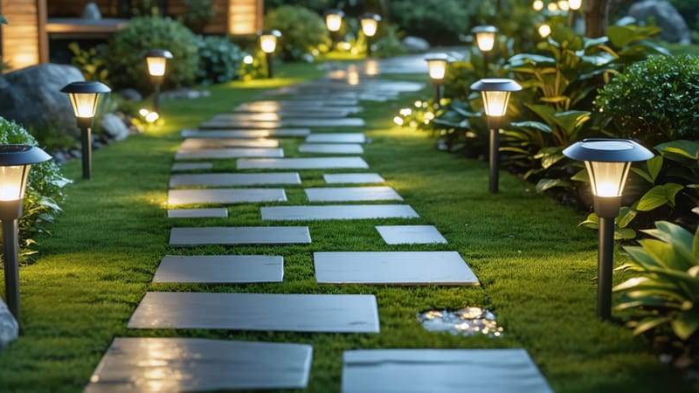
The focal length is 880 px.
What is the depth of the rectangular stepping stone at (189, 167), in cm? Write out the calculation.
Edge pixels: (171, 167), (213, 165)
Physical span ≈ 37.1 cm
Span in the image = sqrt((213 - 171)^2 + (167 - 165)^2) = 42 px
Distance = focal length * physical span / span in the image = 880 * 37.1 / 42 = 777.3 cm
